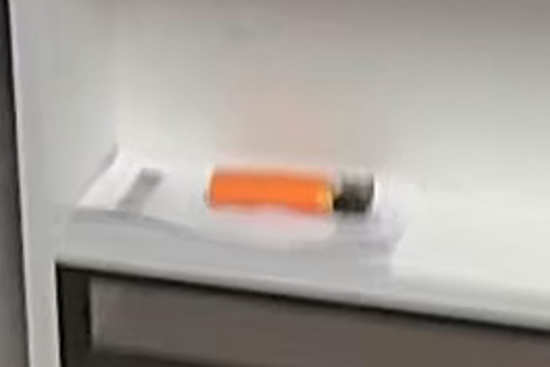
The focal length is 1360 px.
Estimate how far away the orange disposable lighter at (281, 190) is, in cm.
67.7
